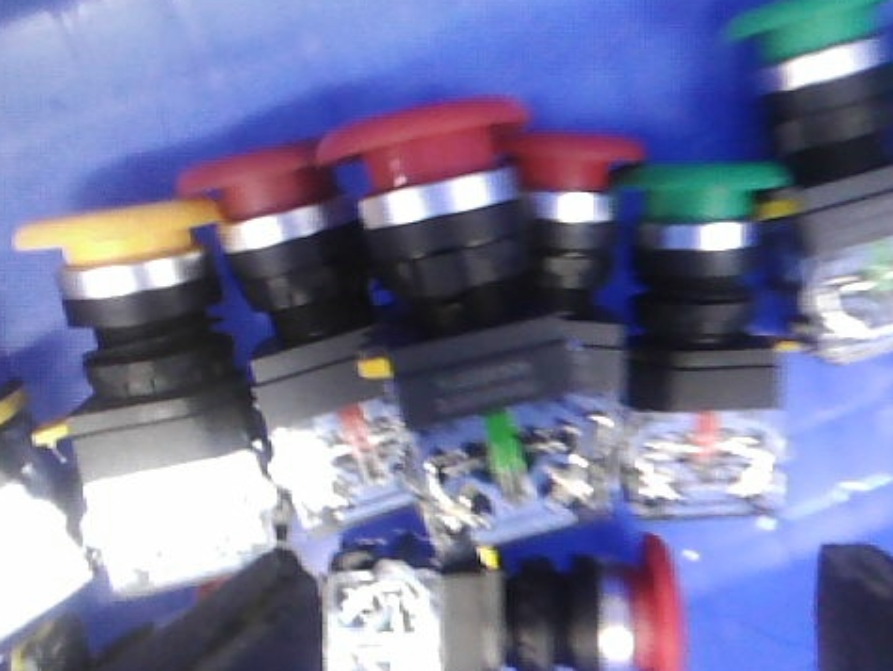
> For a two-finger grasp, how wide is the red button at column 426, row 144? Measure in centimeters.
Approximately 1.2 cm
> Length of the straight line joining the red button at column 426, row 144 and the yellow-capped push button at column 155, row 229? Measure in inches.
Approximately 2.2 in
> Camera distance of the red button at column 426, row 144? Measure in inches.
Approximately 6.2 in
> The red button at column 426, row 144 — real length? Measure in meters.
Approximately 0.036 m
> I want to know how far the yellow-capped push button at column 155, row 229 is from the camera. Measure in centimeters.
Approximately 17.3 cm
